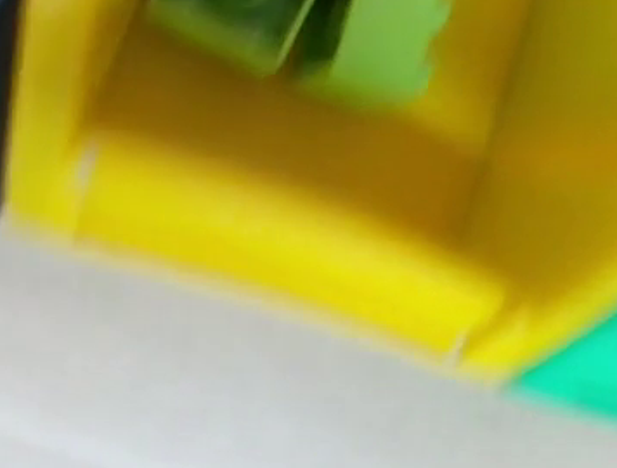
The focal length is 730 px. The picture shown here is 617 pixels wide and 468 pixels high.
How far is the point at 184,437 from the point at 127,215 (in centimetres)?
7.5

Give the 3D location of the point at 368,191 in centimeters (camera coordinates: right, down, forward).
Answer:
(1.5, -1.1, 18.7)

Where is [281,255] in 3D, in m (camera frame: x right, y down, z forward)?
(-0.005, 0.004, 0.146)

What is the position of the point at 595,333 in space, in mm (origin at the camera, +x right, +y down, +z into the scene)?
(62, 20, 147)

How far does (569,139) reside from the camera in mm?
159

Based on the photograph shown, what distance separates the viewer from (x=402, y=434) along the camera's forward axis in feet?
0.658

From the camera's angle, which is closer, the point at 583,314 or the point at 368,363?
the point at 583,314

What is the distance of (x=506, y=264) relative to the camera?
16.8 cm

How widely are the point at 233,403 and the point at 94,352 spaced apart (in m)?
0.039

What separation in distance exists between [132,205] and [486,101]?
0.344 ft

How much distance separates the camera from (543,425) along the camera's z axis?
0.212 metres

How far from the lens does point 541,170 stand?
0.547 feet

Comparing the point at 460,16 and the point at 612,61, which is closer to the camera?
the point at 612,61

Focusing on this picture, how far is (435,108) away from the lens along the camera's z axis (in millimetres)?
190

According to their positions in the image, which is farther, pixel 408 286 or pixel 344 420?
pixel 344 420

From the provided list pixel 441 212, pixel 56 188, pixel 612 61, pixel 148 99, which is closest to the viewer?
pixel 56 188

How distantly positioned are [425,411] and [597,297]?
78 mm

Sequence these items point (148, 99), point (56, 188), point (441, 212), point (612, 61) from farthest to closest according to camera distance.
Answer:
1. point (441, 212)
2. point (148, 99)
3. point (612, 61)
4. point (56, 188)

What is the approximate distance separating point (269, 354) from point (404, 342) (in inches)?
1.65

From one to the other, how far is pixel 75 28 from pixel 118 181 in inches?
1.44

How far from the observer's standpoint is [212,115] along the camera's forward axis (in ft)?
0.578

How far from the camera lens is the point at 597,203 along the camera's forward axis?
143 mm

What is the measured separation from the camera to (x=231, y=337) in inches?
7.33
